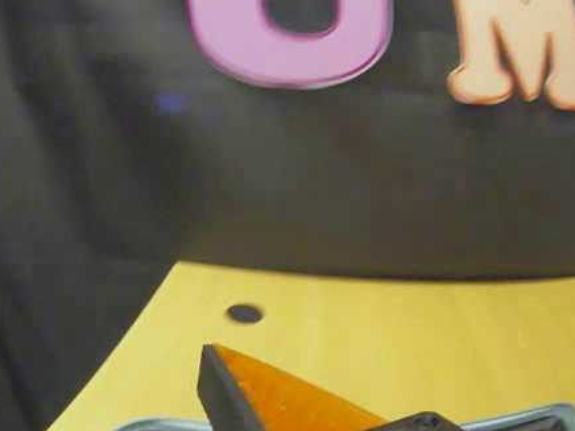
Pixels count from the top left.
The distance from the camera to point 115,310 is 667 mm.
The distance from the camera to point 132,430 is 264 mm.
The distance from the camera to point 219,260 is 640 mm.
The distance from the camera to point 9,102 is 497 mm.
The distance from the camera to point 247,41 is 501 mm.
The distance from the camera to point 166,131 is 551 mm.
